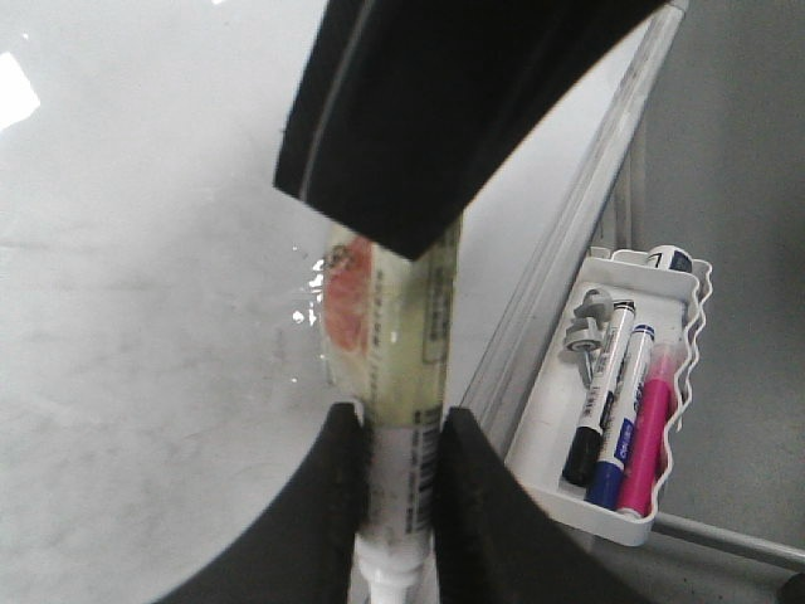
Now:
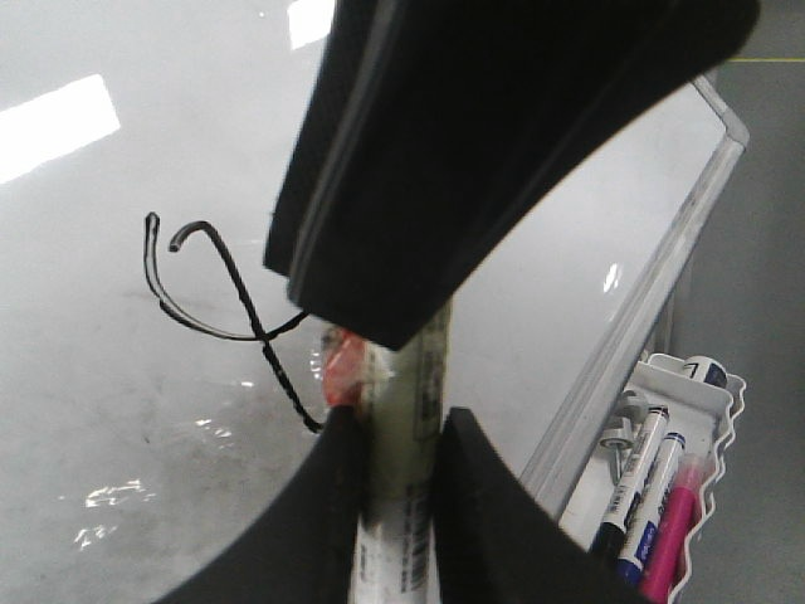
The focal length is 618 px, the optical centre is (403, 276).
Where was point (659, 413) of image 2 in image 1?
[625, 308]
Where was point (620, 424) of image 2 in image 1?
[586, 325]
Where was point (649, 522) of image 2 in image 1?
[625, 420]
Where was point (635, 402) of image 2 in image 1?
[599, 300]
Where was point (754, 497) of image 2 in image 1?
[731, 380]
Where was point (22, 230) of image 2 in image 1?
out of view
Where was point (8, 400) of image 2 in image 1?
out of view
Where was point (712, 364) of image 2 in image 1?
[676, 251]
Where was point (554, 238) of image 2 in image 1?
hidden
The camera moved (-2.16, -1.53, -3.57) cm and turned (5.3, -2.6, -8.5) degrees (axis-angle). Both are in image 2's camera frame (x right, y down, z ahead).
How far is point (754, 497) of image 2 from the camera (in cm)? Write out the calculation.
In image 1: (731, 380)
Lens distortion: small
Corrected for the turn = (731, 380) rotated by (-5.3, 2.6, 8.5) degrees = (752, 496)
Disparity in x = 752 − 754 = -2 px, too small to triangulate
Depth by eye ≈ 119.7 cm
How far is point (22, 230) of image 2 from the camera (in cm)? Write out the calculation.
In image 1: out of view, so can't triangulate
Depth by eye ≈ 17.5 cm
